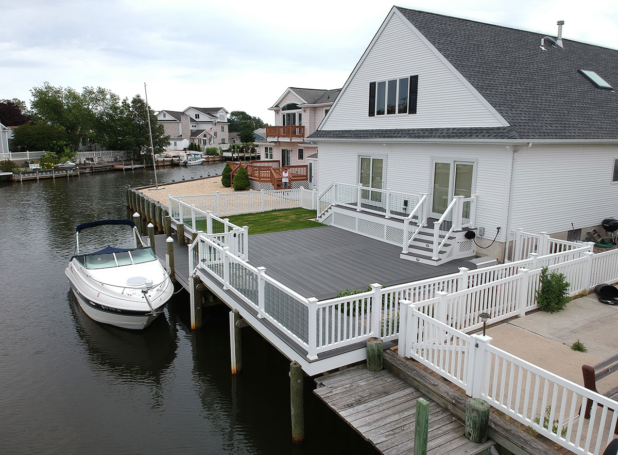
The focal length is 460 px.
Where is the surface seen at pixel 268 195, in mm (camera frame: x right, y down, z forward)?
(-2074, -1652, 23359)

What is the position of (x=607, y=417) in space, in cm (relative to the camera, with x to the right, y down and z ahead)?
(417, 265, 636)

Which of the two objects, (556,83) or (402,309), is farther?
(556,83)

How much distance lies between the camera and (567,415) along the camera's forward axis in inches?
249

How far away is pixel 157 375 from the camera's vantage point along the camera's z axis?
468 inches

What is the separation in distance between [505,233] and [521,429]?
8.17 meters

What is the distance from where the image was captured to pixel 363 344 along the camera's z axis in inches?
327

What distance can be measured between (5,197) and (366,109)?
118 ft

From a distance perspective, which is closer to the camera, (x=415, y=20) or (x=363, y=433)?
(x=363, y=433)

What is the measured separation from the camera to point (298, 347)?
837cm

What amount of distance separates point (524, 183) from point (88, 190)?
42.1 metres

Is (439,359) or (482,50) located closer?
(439,359)

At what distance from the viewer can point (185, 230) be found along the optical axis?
62.4ft

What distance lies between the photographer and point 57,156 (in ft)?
202

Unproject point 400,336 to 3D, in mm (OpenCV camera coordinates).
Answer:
(1621, 1922, 8070)

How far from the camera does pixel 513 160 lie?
12.9 m

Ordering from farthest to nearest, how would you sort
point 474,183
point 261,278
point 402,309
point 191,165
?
point 191,165
point 474,183
point 261,278
point 402,309

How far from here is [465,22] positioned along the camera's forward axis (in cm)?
1755

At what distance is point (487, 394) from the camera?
6566 mm

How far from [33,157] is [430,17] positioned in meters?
61.0

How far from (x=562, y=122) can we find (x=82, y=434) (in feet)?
50.6

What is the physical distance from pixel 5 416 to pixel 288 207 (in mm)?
15605

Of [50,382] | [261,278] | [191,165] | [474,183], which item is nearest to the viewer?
[261,278]
